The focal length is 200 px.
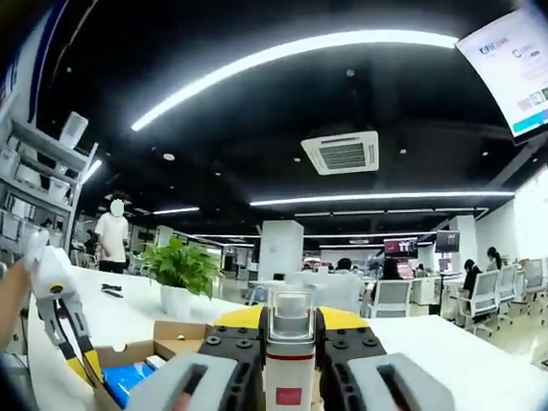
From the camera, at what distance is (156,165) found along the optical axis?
345.2 cm

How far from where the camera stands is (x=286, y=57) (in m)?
1.524

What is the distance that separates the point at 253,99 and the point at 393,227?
14.936 ft

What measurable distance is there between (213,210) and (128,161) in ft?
8.703

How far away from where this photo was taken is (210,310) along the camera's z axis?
0.903 metres

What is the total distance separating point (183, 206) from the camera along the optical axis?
5.124 meters

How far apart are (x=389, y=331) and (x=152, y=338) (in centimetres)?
84.7

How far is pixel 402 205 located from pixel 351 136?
9.526 feet

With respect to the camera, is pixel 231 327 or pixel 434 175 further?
pixel 434 175

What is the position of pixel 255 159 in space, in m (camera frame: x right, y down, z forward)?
(-0.294, -0.731, 3.186)

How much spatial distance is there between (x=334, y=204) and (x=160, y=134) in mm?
3698

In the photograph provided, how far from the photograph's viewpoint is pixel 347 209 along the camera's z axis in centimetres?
454.7

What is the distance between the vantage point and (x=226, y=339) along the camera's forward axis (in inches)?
2.55

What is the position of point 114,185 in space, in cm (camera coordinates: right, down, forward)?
(-422.8, -58.9, 411.5)

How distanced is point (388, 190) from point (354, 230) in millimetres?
1625

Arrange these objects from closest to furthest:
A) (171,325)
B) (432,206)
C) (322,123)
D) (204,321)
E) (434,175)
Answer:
(171,325) → (204,321) → (322,123) → (434,175) → (432,206)

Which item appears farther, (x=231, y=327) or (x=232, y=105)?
(x=232, y=105)

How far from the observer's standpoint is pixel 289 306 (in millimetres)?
98

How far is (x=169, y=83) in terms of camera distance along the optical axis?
183.7 centimetres

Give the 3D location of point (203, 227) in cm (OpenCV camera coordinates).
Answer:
(-195.6, 58.3, 539.4)

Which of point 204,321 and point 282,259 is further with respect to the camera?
point 282,259

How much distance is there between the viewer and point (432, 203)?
3.693 m

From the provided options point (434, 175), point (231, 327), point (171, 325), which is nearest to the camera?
point (231, 327)
